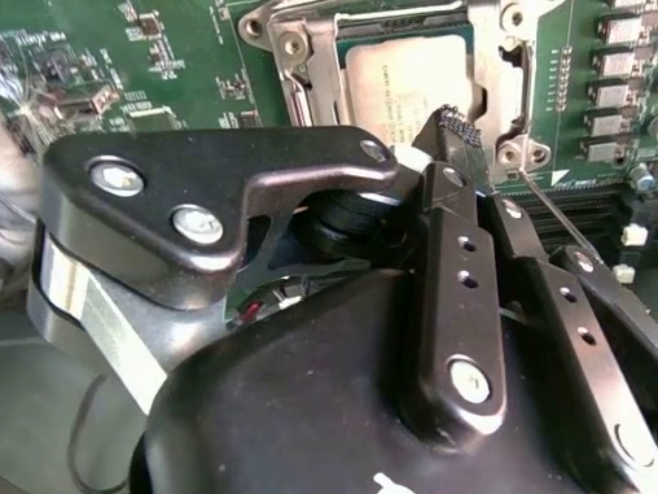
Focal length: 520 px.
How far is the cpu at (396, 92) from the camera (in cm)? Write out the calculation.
Actual size ≈ 4.0 cm
Opposite edges: (347, 100), (469, 81)
Apparent size = √((469 − 347)² + (100 − 81)²) = 123 px
Distance from the camera = focal length × actual size ÷ apparent size = 520 × 4.0 ÷ 123 = 16.9 cm
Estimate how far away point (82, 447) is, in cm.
19.9
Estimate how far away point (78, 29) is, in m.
0.161
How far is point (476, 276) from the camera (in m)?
0.082
